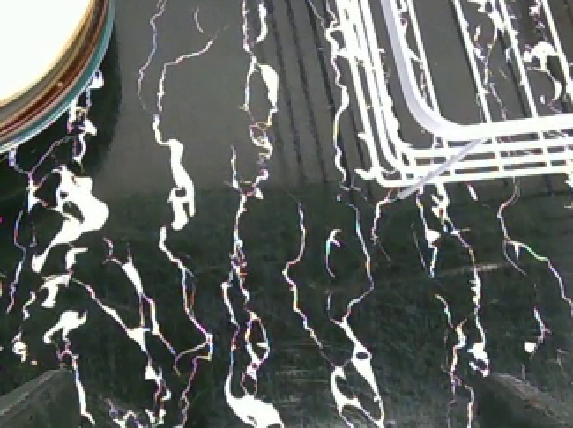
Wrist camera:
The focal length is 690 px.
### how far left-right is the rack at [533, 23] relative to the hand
16 cm to the right

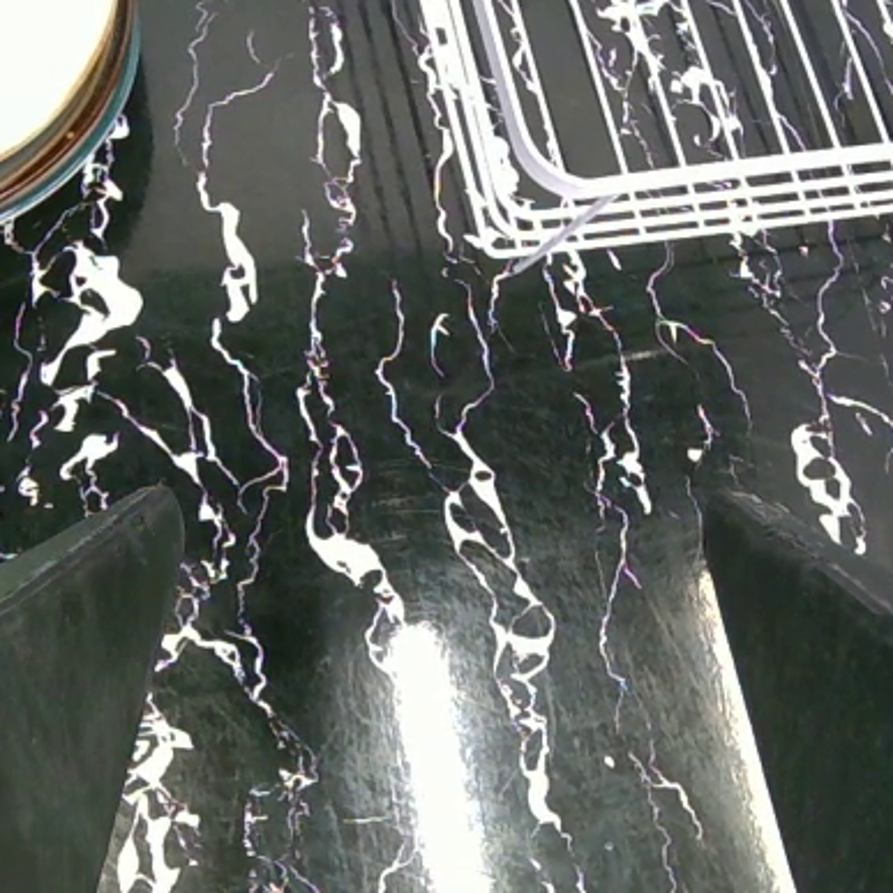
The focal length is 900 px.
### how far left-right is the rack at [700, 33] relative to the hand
12 cm to the right

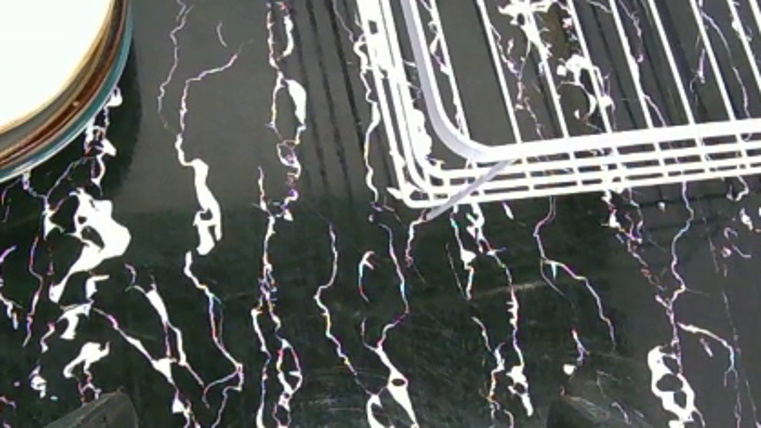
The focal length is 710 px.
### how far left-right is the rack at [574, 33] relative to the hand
14 cm to the right

